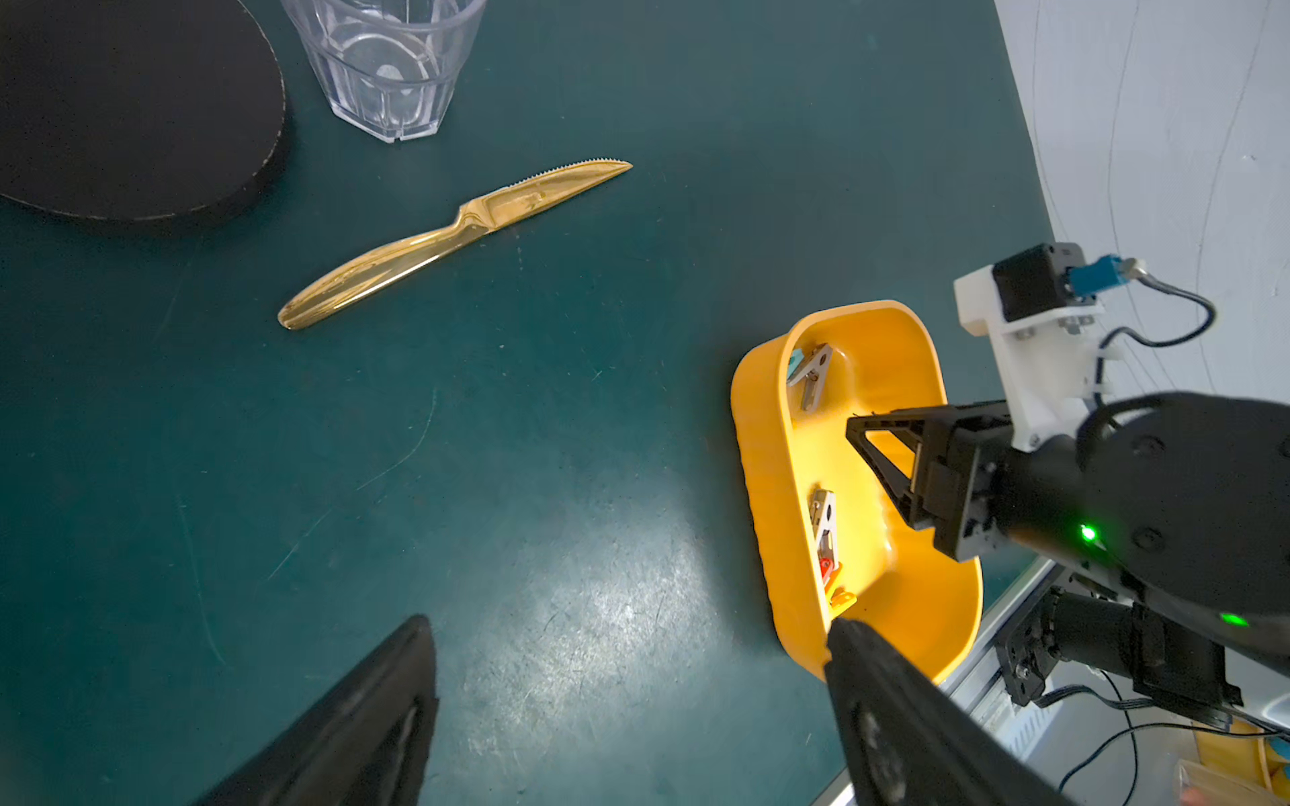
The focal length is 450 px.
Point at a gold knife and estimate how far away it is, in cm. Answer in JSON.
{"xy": [521, 199], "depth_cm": 26.8}
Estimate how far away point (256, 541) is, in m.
0.200
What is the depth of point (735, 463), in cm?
32.3
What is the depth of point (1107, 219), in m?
0.571
